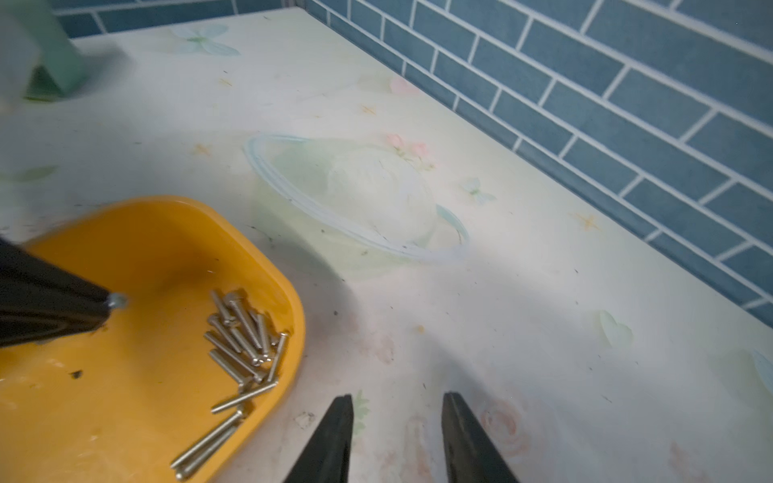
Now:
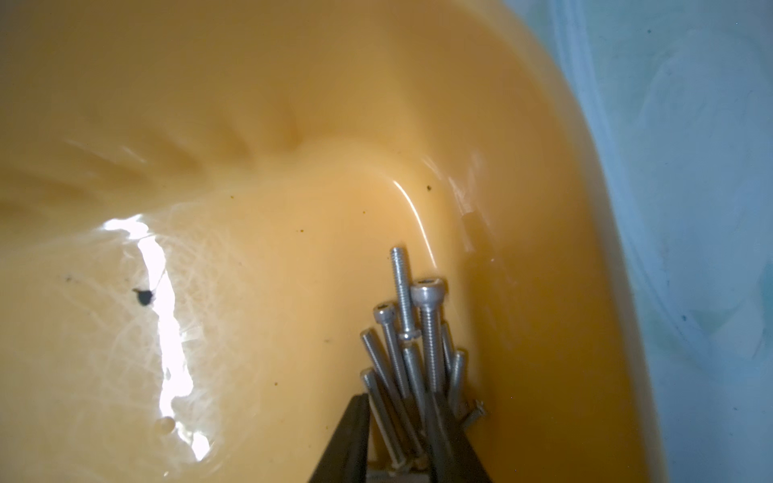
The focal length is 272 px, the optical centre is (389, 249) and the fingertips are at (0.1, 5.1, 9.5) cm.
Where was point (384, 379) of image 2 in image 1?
[222, 348]
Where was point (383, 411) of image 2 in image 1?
[225, 361]
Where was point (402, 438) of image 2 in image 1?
[241, 370]
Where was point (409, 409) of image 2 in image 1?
[243, 355]
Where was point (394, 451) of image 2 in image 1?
[238, 376]
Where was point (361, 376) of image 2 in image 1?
[208, 354]
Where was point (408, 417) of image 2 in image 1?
[243, 360]
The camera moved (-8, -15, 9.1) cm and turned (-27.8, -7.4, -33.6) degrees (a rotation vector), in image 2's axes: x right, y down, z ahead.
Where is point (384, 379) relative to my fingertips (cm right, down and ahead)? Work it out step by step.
Same point in image 1: (222, 348)
Lens distortion: small
Corrected for the turn = (222, 348) rotated by (27.8, 7.4, 33.6) degrees = (274, 123)
Shift in y = 123 − 379 = -256 px
Pixels from centre = 123 − 249 = -126 px
Depth = (focal length × move down − pixels from centre × move ahead) ÷ shift = (272 × (-15) − (-126) × 9.1) ÷ (-256) = (-4080 − (-1146.6)) ÷ (-256) = -2933.4 ÷ (-256) = 11.5 cm
Right of the camera ≈ -0.2 cm
Down from the camera ≈ 5.1 cm
From the fingertips = (right, down, depth) − fingertips = (-0.2, 5.1, 11.5) − (0.1, 5.1, 9.5) = (-0.3, 0.0, 2.0) cm
Is that point where the fingertips would close? no
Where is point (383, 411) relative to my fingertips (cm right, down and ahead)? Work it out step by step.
Same point in image 1: (225, 361)
Lens distortion: small
Corrected for the turn = (225, 361) rotated by (27.8, 7.4, 33.6) degrees = (273, 136)
Shift in y = 136 − 411 = -275 px
Pixels from centre = 136 − 249 = -113 px
Depth = (focal length × move down − pixels from centre × move ahead) ÷ shift = (272 × (-15) − (-113) × 9.1) ÷ (-275) = (-4080 − (-1028.3)) ÷ (-275) = -3051.7 ÷ (-275) = 11.1 cm
Right of the camera ≈ -0.3 cm
Down from the camera ≈ 6.2 cm
From the fingertips = (right, down, depth) − fingertips = (-0.3, 6.2, 11.1) − (0.1, 5.1, 9.5) = (-0.4, 1.1, 1.6) cm
Is that point where the fingertips would close? maybe
